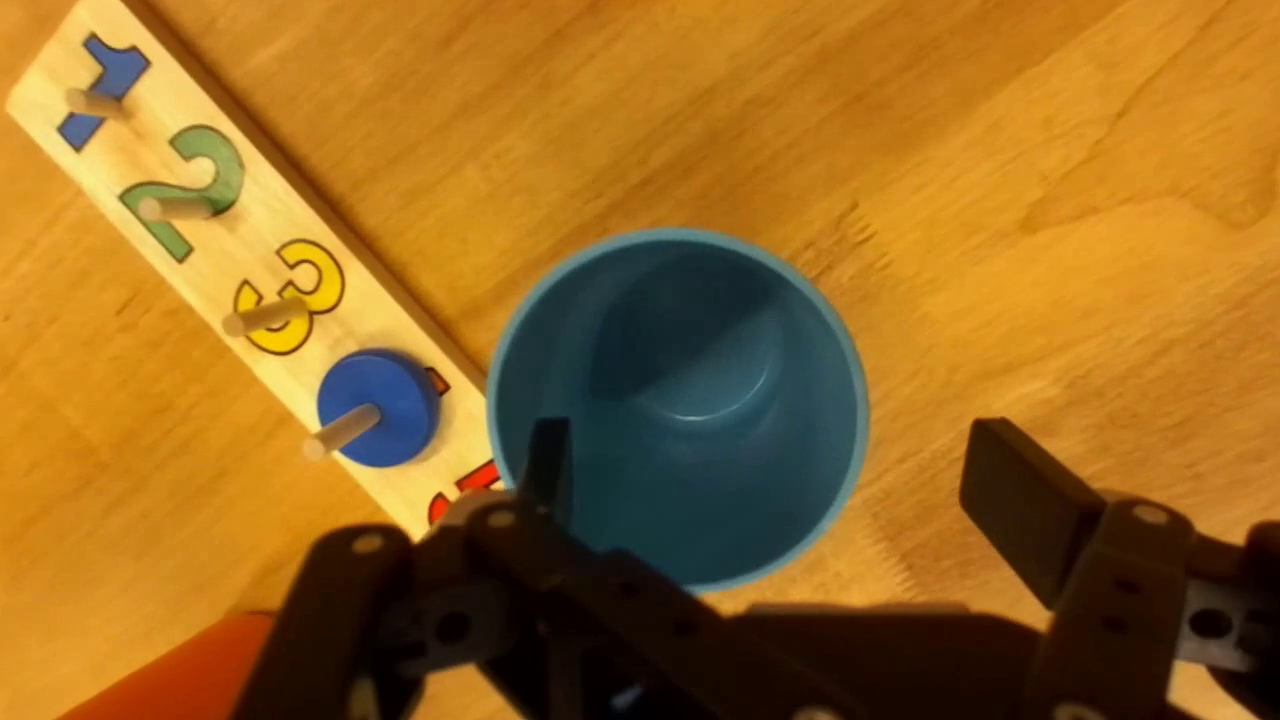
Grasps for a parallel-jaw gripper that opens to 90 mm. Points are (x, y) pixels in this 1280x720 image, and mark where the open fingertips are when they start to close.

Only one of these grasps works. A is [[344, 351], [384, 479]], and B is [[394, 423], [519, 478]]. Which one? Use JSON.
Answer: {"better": "A", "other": "finger_hits_object"}

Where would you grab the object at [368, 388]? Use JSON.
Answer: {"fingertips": [[301, 398], [424, 457]]}

